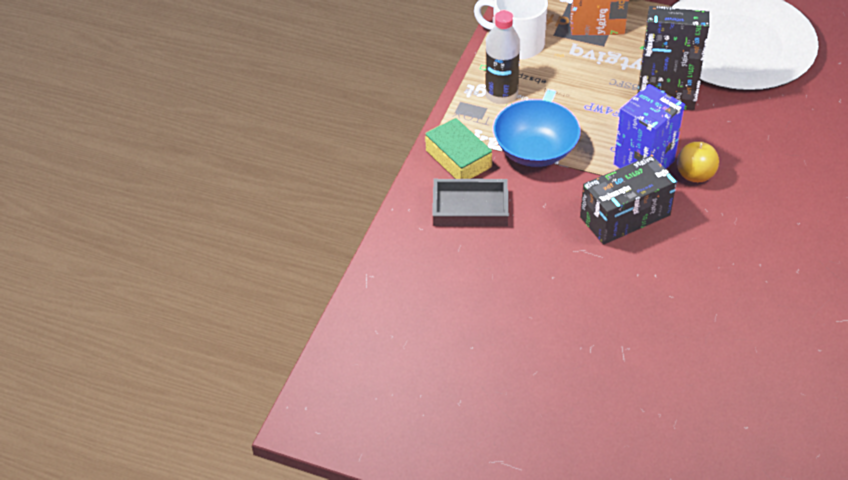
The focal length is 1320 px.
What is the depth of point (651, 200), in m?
1.93
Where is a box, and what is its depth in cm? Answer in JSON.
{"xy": [648, 128], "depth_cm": 194.8}
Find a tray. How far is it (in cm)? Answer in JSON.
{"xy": [470, 202], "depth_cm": 201.2}
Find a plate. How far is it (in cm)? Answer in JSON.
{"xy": [754, 42], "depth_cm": 223.7}
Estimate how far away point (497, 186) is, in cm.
201.7
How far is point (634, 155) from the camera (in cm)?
200.8
